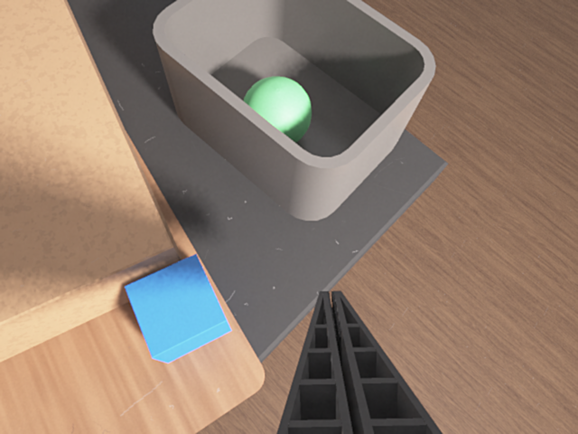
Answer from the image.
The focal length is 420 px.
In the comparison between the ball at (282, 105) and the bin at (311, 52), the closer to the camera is the ball.
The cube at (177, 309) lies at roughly 7.3 in from the camera.
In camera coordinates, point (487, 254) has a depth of 47.2 in.
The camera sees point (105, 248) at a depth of 7.1 in.
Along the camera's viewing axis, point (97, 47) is 11.0 in out.
